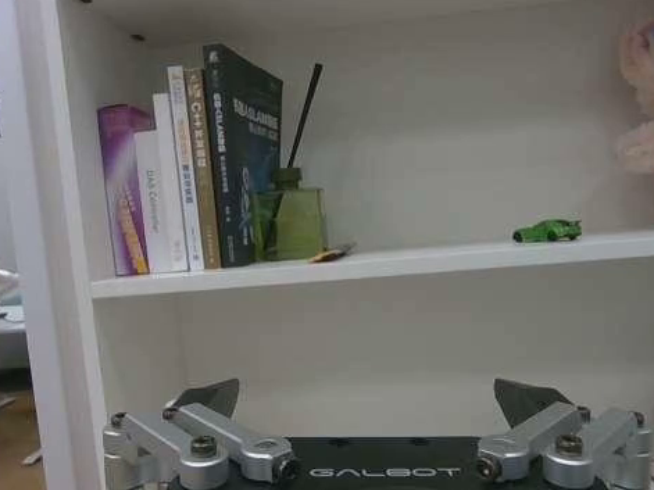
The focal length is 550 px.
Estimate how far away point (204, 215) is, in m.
0.643
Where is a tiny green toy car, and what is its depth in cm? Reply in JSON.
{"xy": [549, 229], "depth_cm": 61.5}
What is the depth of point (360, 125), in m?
0.802
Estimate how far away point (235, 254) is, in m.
0.645
